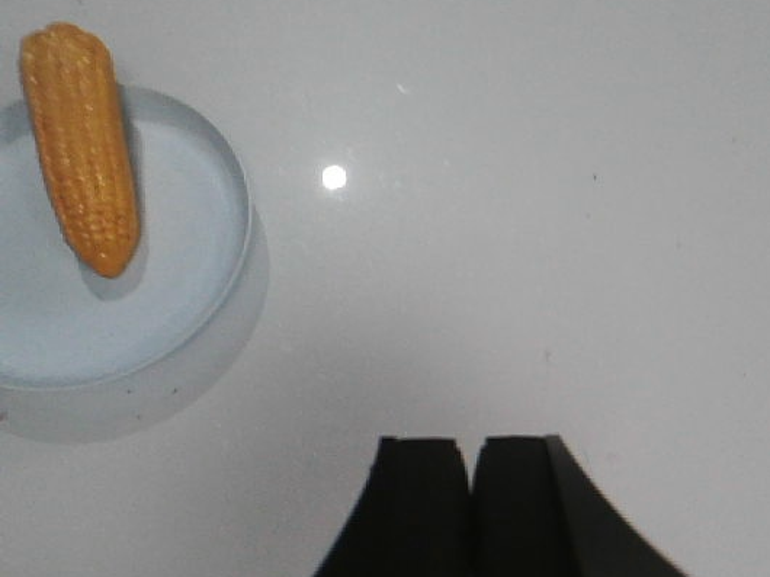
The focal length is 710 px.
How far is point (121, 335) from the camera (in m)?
0.388
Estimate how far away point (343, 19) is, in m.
0.478
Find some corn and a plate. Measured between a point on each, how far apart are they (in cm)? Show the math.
Corn: pixel (82, 144), depth ≈ 37.8 cm
Plate: pixel (175, 266), depth ≈ 40.5 cm
Gap across the image ≈ 7.3 cm
Depth gap = 40.5 - 37.8 = 2.7 cm
Distance = sqrt(gap across the image^2 + depth gap^2) = sqrt(7.3^2 + 2.7^2) = 7.8 cm
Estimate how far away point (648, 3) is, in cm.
49.4
